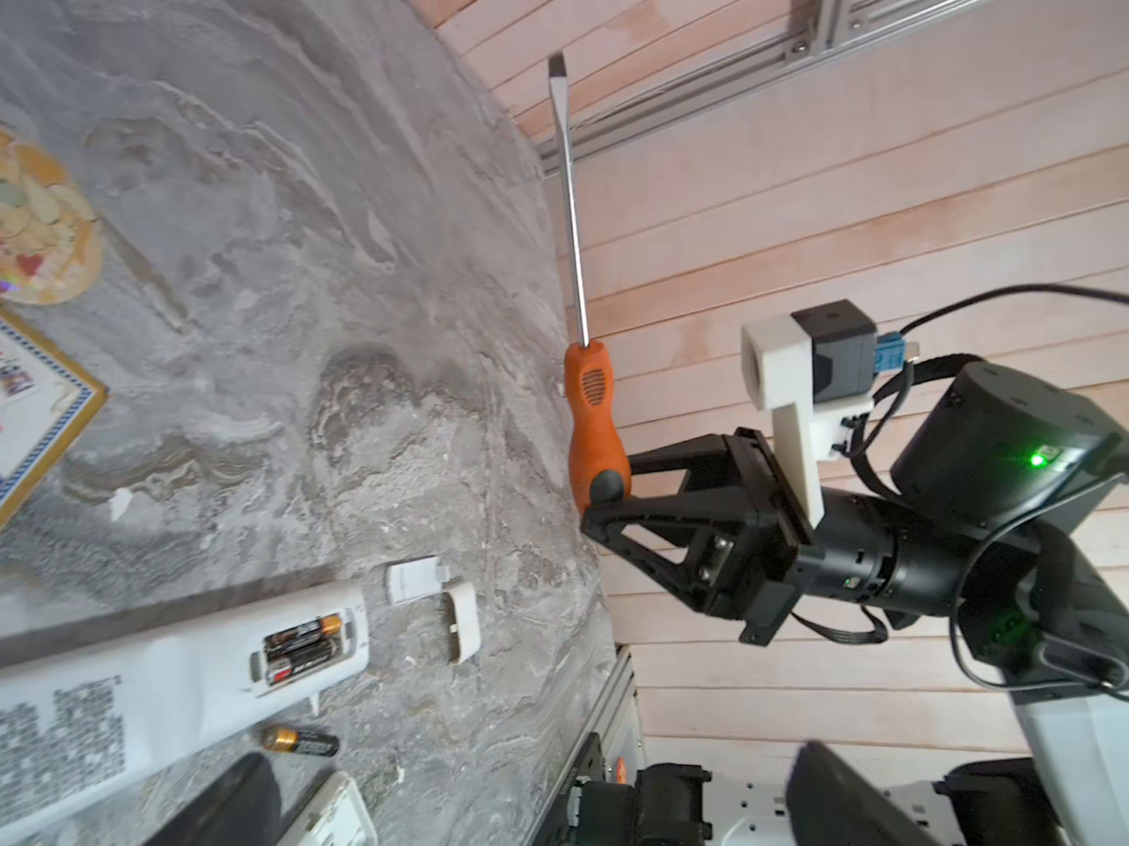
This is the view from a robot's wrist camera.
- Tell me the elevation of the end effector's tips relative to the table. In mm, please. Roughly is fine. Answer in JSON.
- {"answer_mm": 189}
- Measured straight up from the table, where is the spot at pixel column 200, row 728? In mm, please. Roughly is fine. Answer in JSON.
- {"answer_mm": 20}
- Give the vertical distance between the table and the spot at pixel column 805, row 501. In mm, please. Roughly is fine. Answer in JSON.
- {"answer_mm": 251}
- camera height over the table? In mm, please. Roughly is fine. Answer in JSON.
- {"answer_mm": 235}
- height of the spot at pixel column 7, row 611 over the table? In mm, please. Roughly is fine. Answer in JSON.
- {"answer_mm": 0}
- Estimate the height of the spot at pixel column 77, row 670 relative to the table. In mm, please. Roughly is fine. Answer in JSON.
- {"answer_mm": 17}
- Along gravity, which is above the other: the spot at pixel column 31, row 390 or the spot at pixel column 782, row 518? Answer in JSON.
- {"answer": "spot at pixel column 782, row 518"}
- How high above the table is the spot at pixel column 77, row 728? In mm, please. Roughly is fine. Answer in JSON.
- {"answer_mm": 18}
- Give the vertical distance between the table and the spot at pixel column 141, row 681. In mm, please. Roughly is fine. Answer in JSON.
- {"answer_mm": 19}
